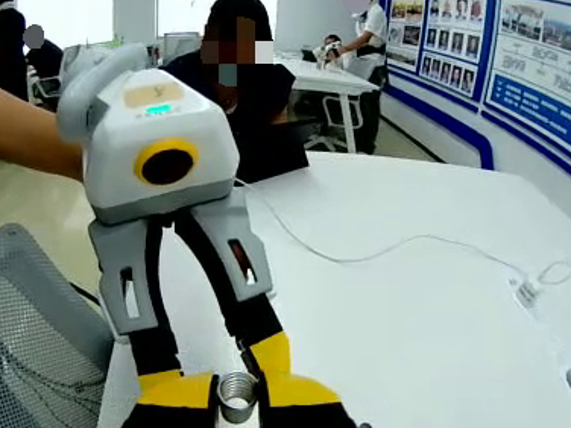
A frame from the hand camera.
Say how much deeper the surface at (371, 111) sits than the surface at (35, 163). Answer in metres. Answer in JSON. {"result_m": 2.221}
Estimate the true distance between the surface at (9, 416) and the surface at (155, 105). Answer in metres. Answer in JSON. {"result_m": 0.275}
I need the actual distance from the surface at (462, 38) to the surface at (35, 163), not the on-screen one. Answer in metres. Answer in JSON. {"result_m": 3.395}
What depth would a depth sensor at the camera report for the surface at (189, 305) (metres)? Answer in JSON. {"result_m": 0.343}
How far does the surface at (466, 79) sit from the surface at (371, 111) (metres)? Answer in JSON. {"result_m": 1.149}
